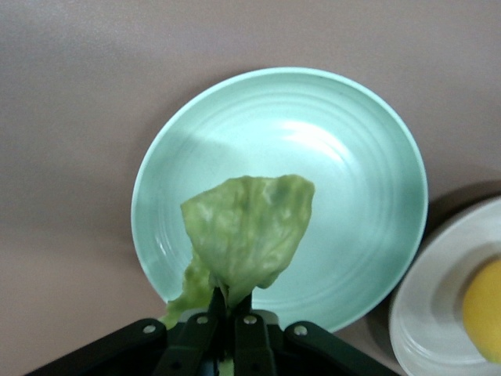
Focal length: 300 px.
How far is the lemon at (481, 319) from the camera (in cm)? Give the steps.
Physical span ≈ 5.9 cm
Edge pixels: (481, 269), (481, 353)
Span in the image = 353 − 269 = 84 px
Distance from the camera = focal length × physical span / span in the image = 300 × 5.9 / 84 = 21.1 cm
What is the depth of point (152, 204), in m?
0.199
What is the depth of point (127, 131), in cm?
20.2
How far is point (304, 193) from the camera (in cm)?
13.0
